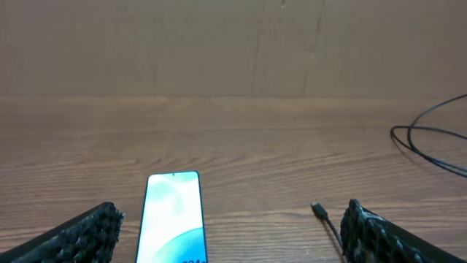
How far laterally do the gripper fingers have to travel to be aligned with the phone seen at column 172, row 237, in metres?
Should be 0.070m left.
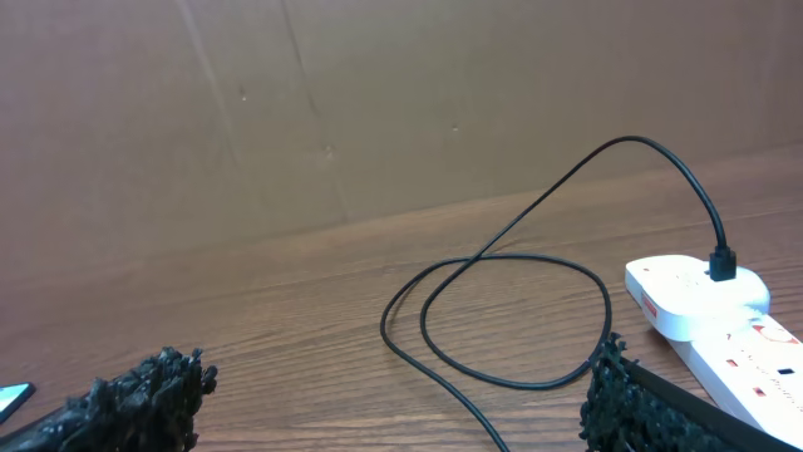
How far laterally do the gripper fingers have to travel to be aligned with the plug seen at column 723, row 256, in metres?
Should be 0.215m right.
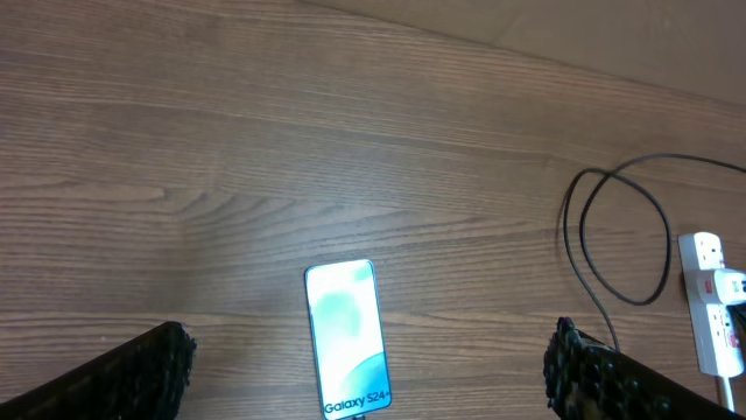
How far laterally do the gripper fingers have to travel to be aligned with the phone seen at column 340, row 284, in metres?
Should be 0.036m left.
